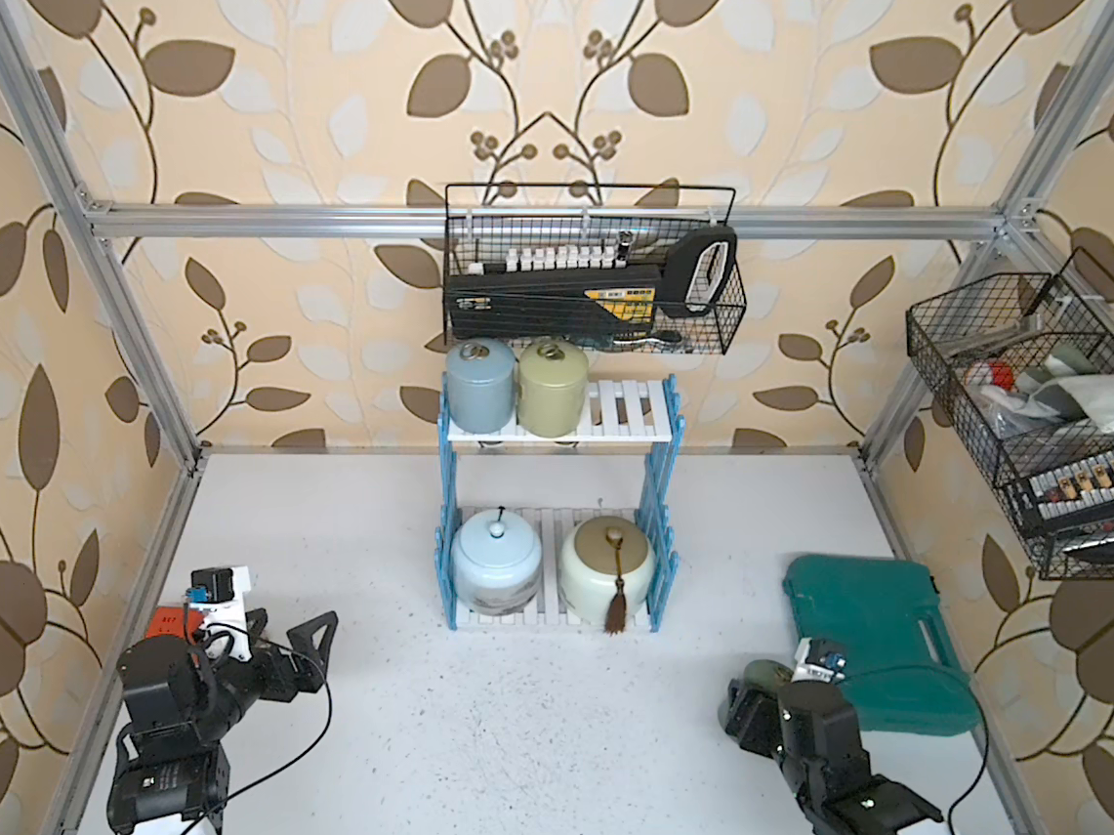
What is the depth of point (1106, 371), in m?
0.761
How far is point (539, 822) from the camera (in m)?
0.850
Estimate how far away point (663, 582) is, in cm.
95.5
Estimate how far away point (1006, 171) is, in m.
0.894
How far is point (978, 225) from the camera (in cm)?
93.3
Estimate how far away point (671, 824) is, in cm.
84.6
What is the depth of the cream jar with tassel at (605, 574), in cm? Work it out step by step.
Endpoints: (605, 514), (605, 633)
Real size ≈ 16.1 cm
Size in the image = 633 − 514 = 119 px
Focal length ≈ 720 px
Distance = focal length × real size / size in the image = 720 × 16.1 / 119 = 97.4 cm
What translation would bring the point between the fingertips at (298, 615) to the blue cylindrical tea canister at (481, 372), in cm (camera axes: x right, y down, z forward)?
20.2, -27.2, 2.1
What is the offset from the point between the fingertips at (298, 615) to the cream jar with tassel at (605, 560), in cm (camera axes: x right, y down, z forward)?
36.3, -5.4, 14.5
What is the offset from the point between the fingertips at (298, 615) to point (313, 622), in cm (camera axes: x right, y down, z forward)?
3.3, -0.1, -6.4
